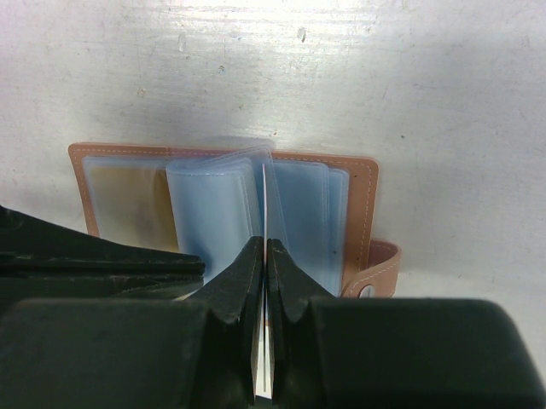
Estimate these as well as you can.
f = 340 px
### camera to the spot at pixel [241, 120] distance pls
15.4 cm

### Is it the case that the spot at pixel [348, 46] is closer to the camera than the spot at pixel [326, 380]? Yes or no?
No

### Taking depth into account, what's the distance between the spot at pixel [281, 54] and the spot at pixel [149, 145]?
8.0 cm

### What is the depth separation between the spot at pixel [285, 262] and the spot at pixel [96, 31], the farther of the two?
4.4 cm

